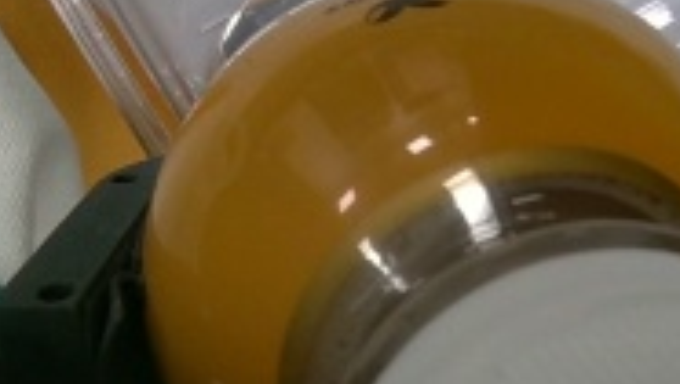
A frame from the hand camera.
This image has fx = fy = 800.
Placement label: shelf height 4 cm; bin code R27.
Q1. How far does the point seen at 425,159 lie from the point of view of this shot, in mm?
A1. 67mm.

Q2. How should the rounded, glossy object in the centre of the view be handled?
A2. Gently, with a steady grip.

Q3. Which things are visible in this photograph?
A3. A rounded, glossy amber object with a pale circular area, a dark block-like part, and some clear, shiny material are visible.

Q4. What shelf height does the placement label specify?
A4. The placement label specifies a shelf height of 4 cm.

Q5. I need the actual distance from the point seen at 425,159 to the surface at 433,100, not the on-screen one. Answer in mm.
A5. 5mm.

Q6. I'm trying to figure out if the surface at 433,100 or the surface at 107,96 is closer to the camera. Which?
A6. The surface at 433,100.

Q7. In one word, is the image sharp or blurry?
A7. Blurry

